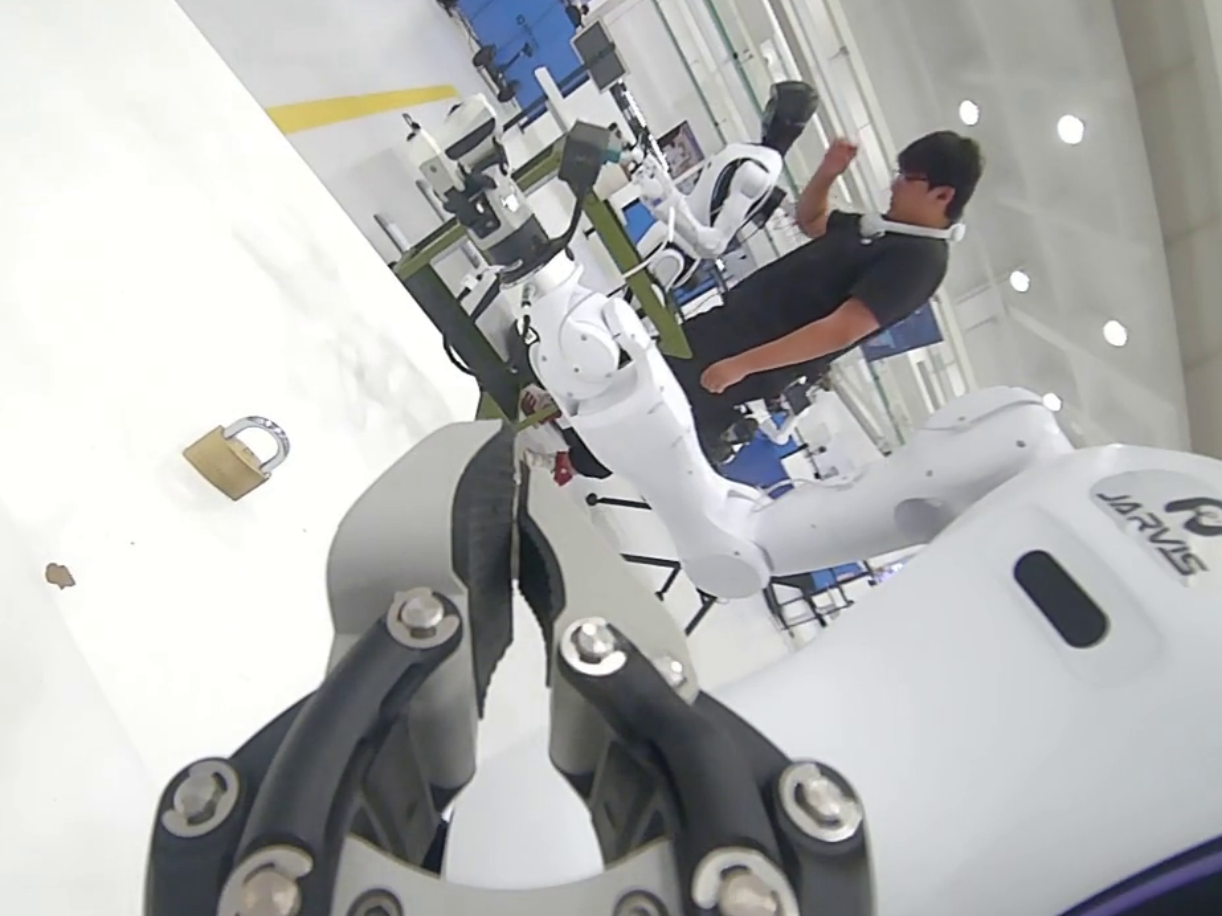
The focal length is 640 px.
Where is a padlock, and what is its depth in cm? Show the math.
Pixel: (220, 454)
Edges: (218, 428), (268, 478)
Size in pixels = √((268 − 218)² + (478 − 428)²) = 71 px
True size ≈ 4.4 cm
Distance from the camera = focal length × true size ÷ size in pixels = 640 × 4.4 ÷ 71 = 39.7 cm
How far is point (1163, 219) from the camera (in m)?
3.707
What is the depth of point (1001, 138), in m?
4.381
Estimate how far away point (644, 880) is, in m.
0.061
